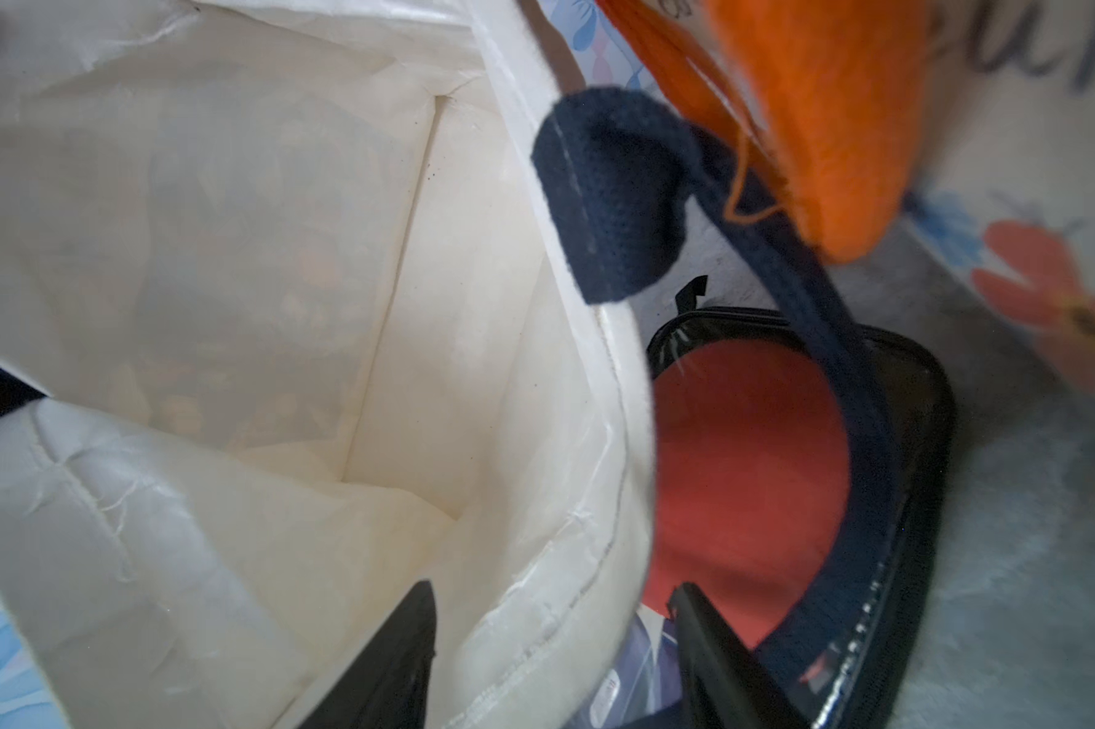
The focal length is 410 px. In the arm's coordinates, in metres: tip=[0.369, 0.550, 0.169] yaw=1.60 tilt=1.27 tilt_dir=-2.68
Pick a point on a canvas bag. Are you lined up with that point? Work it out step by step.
Canvas bag: at (350, 405)
Spot straight below the gripper: (859, 631)
Error right in the image ≈ -0.228 m
Error up in the image ≈ 0.136 m
Image right, in the arm's axes = (cos(yaw), sin(yaw)) = (cos(1.60), sin(1.60)) = (-0.029, 1.000)
Image up, in the arm's axes = (-sin(yaw), cos(yaw)) = (-1.000, -0.029)
Move = error right × image right + error up × image up = -0.228 × (-0.029, 1.000) + 0.136 × (-1.000, -0.029) = (-0.129, -0.232) m
Target = tip + move = (0.369, 0.550) + (-0.129, -0.232) = (0.240, 0.318) m
Length of the move = √((-0.129)² + (-0.232)²) = 0.265 m
Lined up (within 0.02 m)? 0.265 ≥ 0.02, so no
